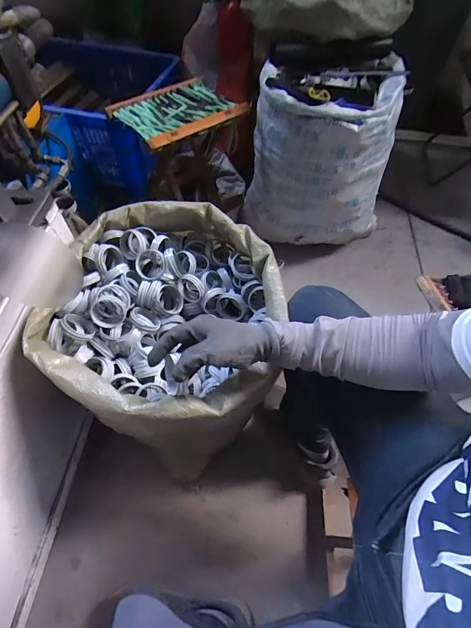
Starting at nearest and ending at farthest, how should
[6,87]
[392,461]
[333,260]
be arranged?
[392,461]
[6,87]
[333,260]

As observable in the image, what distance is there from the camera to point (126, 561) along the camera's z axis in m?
0.749

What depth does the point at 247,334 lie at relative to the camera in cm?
42.6

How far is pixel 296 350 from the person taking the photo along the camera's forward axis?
1.432ft

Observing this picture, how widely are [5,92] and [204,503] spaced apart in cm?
90.4

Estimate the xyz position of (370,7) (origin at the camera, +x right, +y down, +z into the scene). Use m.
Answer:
(0.329, -0.747, 0.811)

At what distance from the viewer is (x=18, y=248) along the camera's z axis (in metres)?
0.528

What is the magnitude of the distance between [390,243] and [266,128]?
0.608 m

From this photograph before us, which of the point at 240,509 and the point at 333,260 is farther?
the point at 333,260

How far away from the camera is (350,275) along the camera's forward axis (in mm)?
1145

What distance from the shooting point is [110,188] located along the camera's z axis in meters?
1.218

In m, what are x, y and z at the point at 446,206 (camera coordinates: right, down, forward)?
(0.813, -0.413, 1.282)

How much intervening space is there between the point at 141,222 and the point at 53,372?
337 millimetres

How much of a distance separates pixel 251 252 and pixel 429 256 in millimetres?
863

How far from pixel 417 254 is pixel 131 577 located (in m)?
1.266

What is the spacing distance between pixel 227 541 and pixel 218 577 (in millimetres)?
67

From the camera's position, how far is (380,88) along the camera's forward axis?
773 mm

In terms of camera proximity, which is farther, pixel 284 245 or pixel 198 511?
pixel 284 245

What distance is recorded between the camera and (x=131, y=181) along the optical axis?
3.889ft

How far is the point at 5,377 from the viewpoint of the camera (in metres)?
0.510

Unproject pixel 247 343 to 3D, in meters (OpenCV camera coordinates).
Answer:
(0.015, 0.037, 0.420)

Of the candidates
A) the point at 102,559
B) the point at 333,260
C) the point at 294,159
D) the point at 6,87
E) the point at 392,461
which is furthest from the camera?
the point at 333,260
